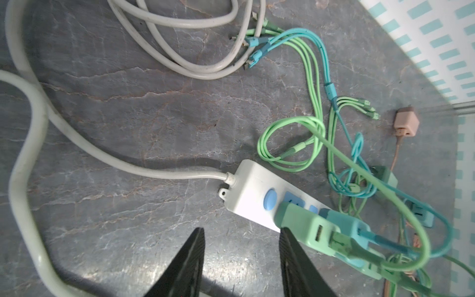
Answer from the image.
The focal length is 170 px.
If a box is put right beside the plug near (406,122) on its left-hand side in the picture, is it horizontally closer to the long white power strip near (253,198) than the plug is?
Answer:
Yes
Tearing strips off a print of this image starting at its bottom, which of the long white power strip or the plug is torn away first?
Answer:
The long white power strip
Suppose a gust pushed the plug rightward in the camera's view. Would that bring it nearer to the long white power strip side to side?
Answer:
No
